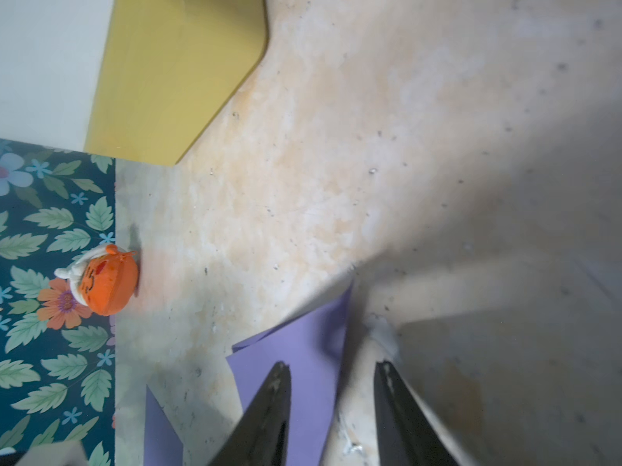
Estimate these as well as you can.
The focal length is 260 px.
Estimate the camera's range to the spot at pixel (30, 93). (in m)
0.175
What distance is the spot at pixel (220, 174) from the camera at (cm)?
22.1
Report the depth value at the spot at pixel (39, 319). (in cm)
58.0
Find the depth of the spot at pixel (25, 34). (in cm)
13.9
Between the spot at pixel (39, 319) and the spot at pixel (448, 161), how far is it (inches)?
31.8
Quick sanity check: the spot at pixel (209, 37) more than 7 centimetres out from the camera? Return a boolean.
True
